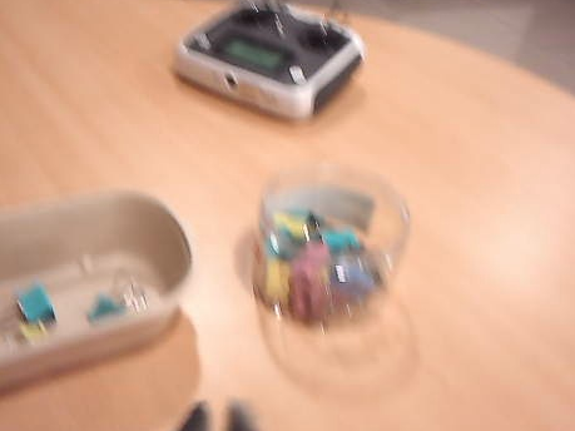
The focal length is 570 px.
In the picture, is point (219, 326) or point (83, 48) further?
point (83, 48)

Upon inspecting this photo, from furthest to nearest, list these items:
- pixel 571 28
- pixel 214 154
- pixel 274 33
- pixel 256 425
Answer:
1. pixel 571 28
2. pixel 274 33
3. pixel 214 154
4. pixel 256 425

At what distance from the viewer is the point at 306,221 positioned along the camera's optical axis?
403 millimetres

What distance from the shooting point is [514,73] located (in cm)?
70.2

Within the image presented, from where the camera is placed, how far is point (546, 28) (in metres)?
2.991

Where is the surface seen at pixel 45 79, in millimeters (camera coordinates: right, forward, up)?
(-253, 583, 142)

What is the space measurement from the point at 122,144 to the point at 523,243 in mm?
348

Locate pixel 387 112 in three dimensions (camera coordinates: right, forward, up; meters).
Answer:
(0.106, 0.601, 0.109)

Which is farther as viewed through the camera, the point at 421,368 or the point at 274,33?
the point at 274,33

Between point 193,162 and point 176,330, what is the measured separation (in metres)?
0.183

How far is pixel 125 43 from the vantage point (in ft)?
2.189

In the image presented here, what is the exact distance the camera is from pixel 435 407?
338 mm

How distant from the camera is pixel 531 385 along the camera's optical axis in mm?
357

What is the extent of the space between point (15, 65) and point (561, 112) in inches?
23.46

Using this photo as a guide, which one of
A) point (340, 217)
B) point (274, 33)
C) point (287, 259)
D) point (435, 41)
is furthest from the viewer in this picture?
point (435, 41)

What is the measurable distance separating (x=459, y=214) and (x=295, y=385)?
0.723ft

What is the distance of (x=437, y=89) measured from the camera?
2.133 ft

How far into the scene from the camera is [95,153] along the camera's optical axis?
1.615 feet

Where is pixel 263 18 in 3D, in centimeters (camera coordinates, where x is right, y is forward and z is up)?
(-2.6, 61.9, 21.7)

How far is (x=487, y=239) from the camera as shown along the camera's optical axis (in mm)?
458

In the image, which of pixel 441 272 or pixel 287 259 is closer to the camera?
pixel 287 259

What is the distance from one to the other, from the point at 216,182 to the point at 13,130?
197 millimetres

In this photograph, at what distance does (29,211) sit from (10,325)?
0.230 ft
